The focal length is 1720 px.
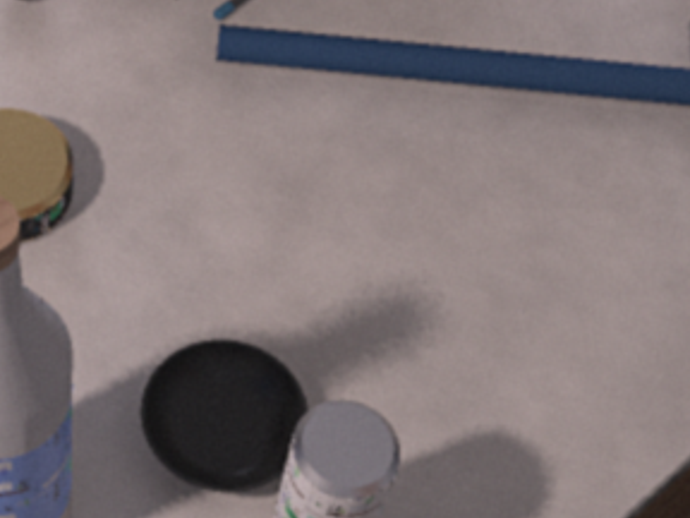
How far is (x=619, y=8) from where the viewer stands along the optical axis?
1219 millimetres

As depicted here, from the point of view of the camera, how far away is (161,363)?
3.288ft

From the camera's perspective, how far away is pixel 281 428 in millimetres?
1008

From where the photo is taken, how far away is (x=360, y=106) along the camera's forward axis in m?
1.147

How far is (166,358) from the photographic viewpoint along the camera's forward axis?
3.295 feet
